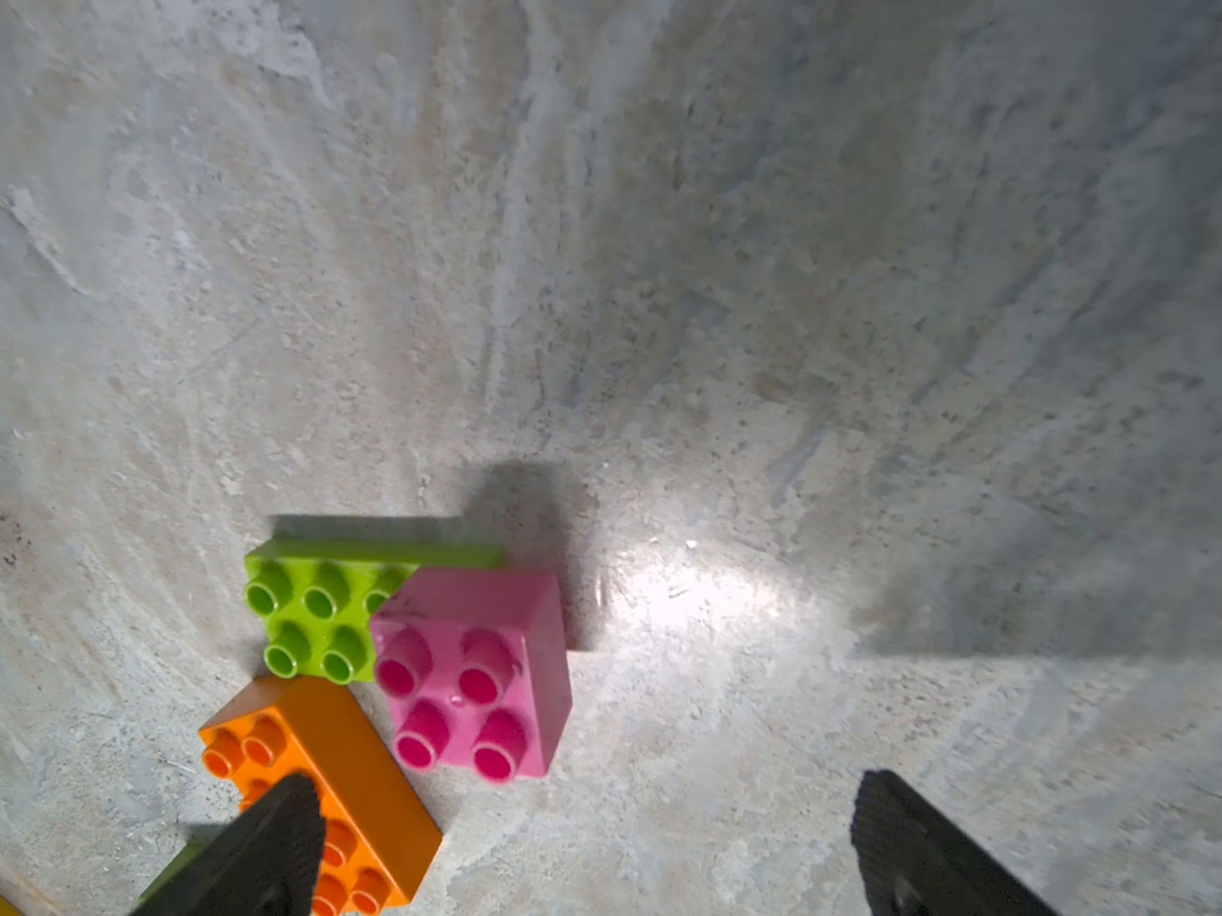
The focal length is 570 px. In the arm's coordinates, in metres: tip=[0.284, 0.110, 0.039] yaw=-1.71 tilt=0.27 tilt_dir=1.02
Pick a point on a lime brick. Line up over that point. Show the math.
Lime brick: at (317, 604)
Where the gripper would land: (622, 661)
Gap right in the picture ≈ -0.071 m
Gap up in the picture ≈ 0.009 m
Picture right, in the arm's axes = (cos(yaw), sin(yaw)) = (cos(-1.71), sin(-1.71)) = (-0.139, -0.990)
Picture up, in the arm's axes = (-sin(yaw), cos(yaw)) = (0.990, -0.139)
Move = gap right * picture right + gap up * picture up = -0.071 * (-0.139, -0.990) + 0.009 * (0.990, -0.139) = (0.019, 0.069) m
New position = tip + move = (0.284, 0.110) + (0.019, 0.069) = (0.303, 0.179) m
Length of the move = sqrt(0.019^2 + 0.069^2) = 0.072 m
Lined up to begin with (within 0.02 m)? 0.072 >= 0.02, so no
